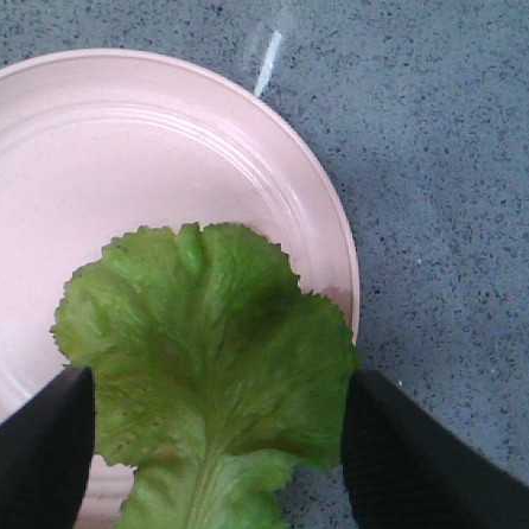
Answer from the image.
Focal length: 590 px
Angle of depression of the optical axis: 71 deg
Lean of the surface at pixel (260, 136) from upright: 56 deg
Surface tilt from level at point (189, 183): 11 deg
